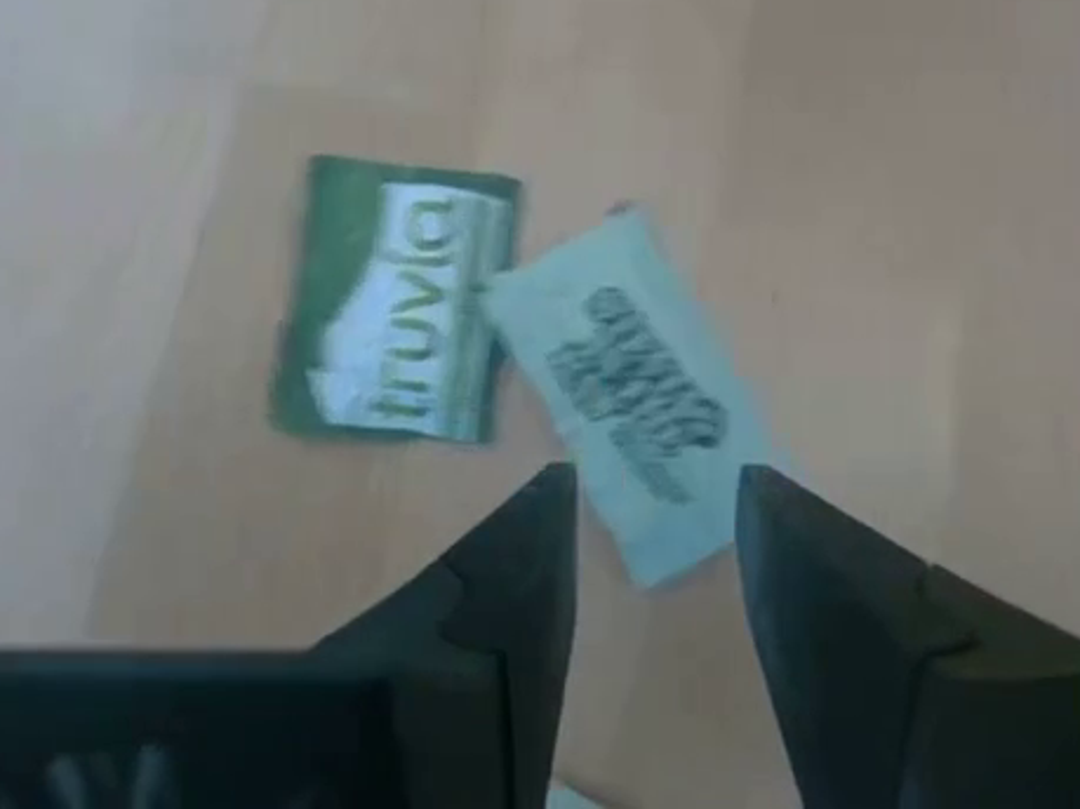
Input: Ignore everything else; how wide is the pale printed paper sachet, in meters? Number only.
Output: 0.033
Input: For this image, determine the depth of the pale printed paper sachet. [meters] Number only.
Output: 0.136
Input: Could you tell me how long the pale printed paper sachet is in the real world, in meters? Number only.
Output: 0.062
